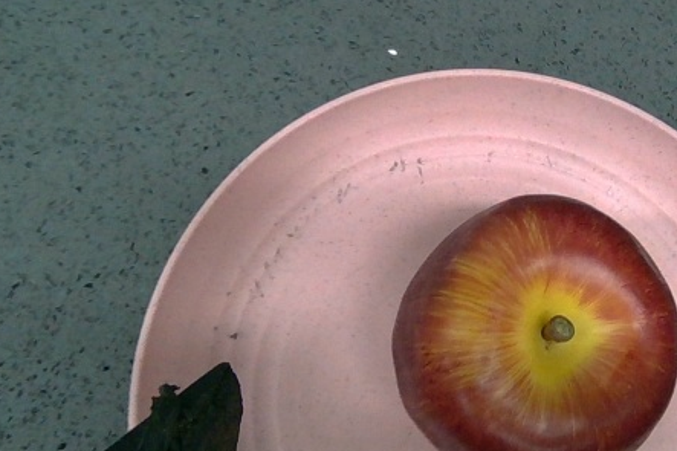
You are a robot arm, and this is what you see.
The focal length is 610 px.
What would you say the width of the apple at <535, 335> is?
~7.5 cm

